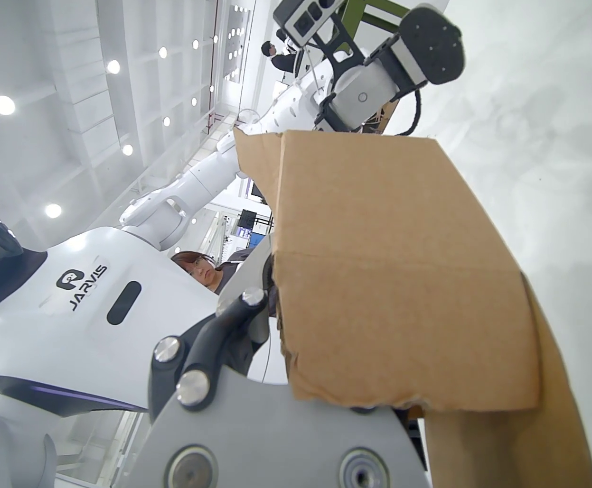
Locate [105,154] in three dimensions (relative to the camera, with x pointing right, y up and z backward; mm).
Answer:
(-3726, 1734, -3974)

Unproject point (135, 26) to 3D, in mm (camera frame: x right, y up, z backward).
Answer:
(-3008, 4074, -3521)

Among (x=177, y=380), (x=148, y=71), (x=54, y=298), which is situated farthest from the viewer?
(x=148, y=71)

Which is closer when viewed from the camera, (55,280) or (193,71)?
(55,280)

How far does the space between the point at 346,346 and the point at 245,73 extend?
775.1 cm

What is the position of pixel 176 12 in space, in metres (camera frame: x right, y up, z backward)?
(-2.630, 5.117, -4.208)

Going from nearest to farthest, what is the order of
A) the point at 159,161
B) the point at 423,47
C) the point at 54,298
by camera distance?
the point at 423,47, the point at 54,298, the point at 159,161

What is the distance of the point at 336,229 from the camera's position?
7.5 cm

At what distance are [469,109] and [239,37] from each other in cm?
773.8

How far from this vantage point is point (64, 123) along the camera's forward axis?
3290 mm

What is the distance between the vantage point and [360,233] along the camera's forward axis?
0.07 meters

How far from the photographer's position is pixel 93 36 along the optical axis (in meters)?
3.02

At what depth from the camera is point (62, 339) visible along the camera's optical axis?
10.27 inches

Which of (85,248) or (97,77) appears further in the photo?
(97,77)

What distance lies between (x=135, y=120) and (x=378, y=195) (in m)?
5.93

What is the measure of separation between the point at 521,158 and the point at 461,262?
28.7 cm

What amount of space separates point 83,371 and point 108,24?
5.73m

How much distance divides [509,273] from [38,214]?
5.28 m

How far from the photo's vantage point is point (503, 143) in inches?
10.26

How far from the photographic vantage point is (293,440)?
0.05 meters

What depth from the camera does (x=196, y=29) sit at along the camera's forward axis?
4947mm

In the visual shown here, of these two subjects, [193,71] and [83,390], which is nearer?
[83,390]

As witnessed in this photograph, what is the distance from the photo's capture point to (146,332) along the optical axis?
331mm
